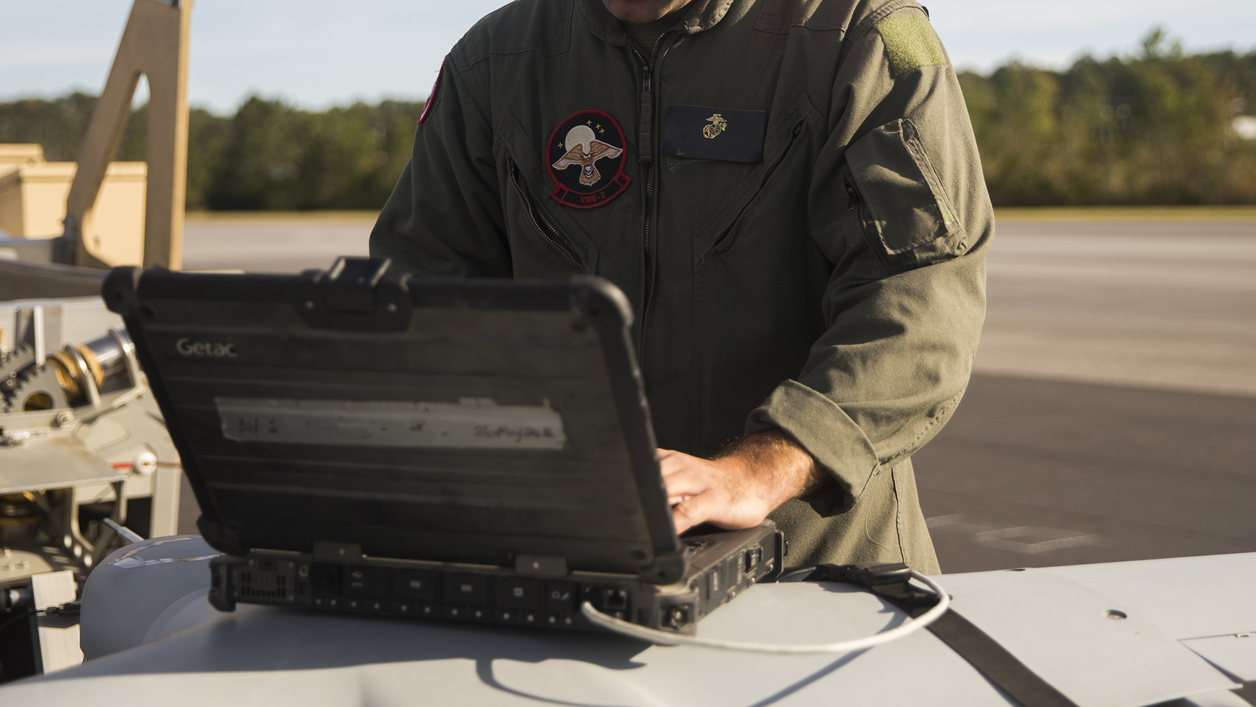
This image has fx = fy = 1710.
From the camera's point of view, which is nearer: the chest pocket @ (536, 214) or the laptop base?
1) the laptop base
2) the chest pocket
1

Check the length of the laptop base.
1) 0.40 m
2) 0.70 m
1

